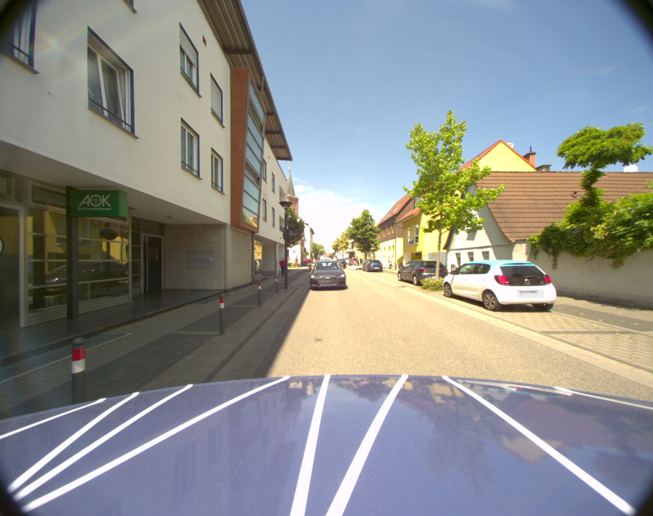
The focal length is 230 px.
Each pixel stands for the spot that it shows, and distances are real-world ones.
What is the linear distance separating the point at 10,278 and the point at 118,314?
2215mm

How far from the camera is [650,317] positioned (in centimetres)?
606

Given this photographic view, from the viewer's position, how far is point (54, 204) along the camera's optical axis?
18.9 ft

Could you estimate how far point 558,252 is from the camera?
8609 millimetres

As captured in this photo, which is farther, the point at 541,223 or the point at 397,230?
the point at 397,230

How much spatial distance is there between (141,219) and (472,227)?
43.5 ft

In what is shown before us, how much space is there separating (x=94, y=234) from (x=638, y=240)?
15.4m

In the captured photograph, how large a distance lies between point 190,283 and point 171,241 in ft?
6.38

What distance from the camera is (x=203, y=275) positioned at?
9.75m

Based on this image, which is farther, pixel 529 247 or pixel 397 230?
pixel 397 230

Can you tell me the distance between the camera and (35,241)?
452 cm

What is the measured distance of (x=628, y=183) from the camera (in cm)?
1372

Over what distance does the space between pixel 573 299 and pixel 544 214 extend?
5849 mm

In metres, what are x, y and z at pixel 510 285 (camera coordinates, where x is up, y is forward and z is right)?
(-0.69, 6.27, 4.99)

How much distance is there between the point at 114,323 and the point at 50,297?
206 centimetres

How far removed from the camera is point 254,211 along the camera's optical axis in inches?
500

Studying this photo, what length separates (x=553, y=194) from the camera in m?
13.0

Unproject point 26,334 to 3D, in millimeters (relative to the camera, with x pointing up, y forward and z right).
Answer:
(-1406, 4375, -5747)

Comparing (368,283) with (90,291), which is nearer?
(90,291)

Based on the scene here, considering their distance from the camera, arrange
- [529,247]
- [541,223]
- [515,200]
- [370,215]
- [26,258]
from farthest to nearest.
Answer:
1. [370,215]
2. [515,200]
3. [541,223]
4. [529,247]
5. [26,258]

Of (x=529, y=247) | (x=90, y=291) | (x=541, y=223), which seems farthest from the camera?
(x=541, y=223)

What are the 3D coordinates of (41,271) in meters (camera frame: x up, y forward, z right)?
(-0.23, 4.67, -5.82)

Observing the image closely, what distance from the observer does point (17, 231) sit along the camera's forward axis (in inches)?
167
